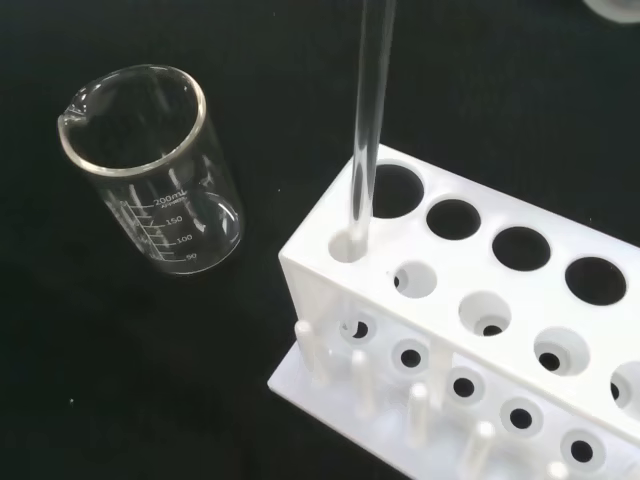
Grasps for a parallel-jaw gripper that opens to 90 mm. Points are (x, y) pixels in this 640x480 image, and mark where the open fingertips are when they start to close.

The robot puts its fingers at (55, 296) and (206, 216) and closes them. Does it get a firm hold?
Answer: No

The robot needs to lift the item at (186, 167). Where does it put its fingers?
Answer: [[66, 194], [233, 119]]

